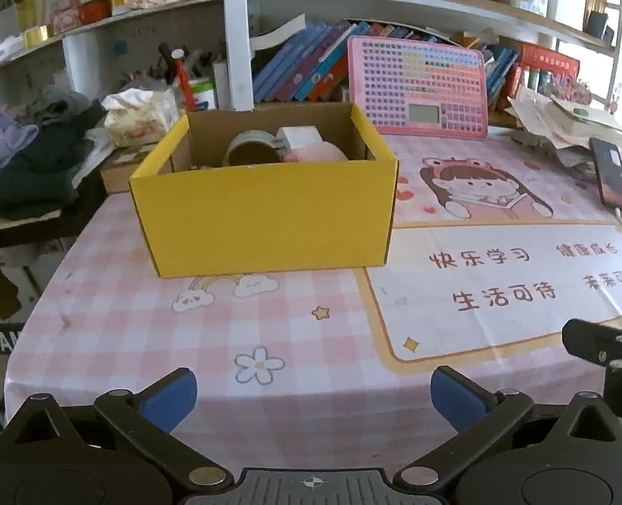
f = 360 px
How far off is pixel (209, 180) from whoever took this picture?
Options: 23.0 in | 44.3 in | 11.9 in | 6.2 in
11.9 in
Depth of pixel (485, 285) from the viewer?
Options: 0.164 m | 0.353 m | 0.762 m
0.353 m
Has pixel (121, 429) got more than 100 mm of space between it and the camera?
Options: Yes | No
No
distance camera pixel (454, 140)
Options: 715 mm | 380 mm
715 mm
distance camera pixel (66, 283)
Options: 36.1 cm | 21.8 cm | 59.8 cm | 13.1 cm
36.1 cm
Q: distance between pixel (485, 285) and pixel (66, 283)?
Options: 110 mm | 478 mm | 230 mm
478 mm
